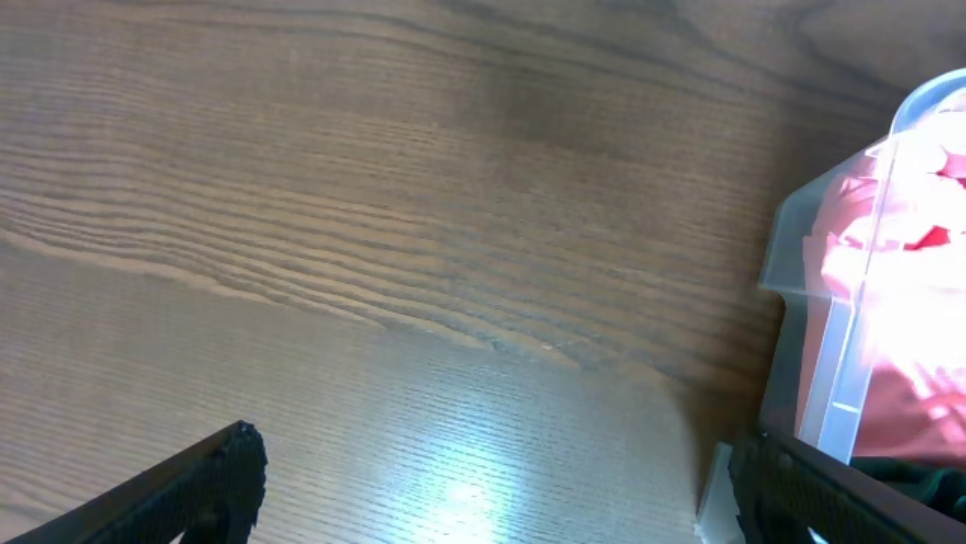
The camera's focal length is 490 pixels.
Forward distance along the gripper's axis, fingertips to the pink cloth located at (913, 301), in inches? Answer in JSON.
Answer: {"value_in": 4.6}
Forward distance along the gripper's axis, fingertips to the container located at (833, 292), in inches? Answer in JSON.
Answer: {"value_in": 4.0}
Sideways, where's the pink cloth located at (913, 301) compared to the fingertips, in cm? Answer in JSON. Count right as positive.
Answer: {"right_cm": 18.9}
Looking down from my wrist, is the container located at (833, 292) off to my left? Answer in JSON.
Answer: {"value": false}
